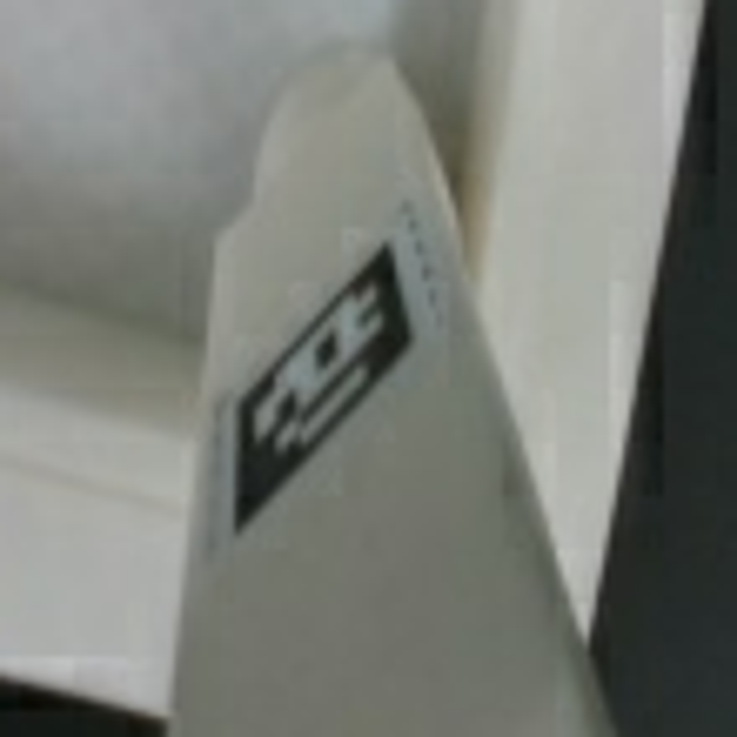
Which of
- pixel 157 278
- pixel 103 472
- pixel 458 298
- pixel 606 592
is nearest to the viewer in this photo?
pixel 458 298

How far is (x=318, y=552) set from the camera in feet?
0.308

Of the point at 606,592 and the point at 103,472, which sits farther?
the point at 606,592

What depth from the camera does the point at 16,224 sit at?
0.183m

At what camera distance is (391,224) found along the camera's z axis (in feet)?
0.418

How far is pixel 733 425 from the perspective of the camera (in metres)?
0.203

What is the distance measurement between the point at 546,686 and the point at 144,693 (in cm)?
11.5

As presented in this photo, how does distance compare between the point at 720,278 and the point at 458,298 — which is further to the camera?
the point at 720,278

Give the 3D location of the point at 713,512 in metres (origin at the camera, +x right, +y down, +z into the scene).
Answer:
(0.066, 0.015, 0.206)

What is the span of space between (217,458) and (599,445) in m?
0.077

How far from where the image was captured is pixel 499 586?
0.254ft

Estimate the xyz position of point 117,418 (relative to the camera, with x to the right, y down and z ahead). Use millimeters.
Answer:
(-40, 4, 168)

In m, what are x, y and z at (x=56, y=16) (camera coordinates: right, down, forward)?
(-0.053, -0.033, 0.176)

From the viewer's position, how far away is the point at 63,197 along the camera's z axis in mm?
182

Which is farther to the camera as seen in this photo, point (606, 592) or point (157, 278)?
point (606, 592)

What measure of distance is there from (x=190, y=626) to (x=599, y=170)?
8.7 centimetres

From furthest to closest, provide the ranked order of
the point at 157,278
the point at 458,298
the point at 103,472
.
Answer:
the point at 157,278, the point at 103,472, the point at 458,298

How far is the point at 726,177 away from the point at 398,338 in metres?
0.105

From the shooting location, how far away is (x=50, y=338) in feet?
0.596

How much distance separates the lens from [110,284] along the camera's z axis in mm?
186

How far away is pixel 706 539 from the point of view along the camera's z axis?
0.207 m

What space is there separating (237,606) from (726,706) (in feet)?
0.483

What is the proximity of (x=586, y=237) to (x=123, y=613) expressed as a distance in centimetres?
8.0
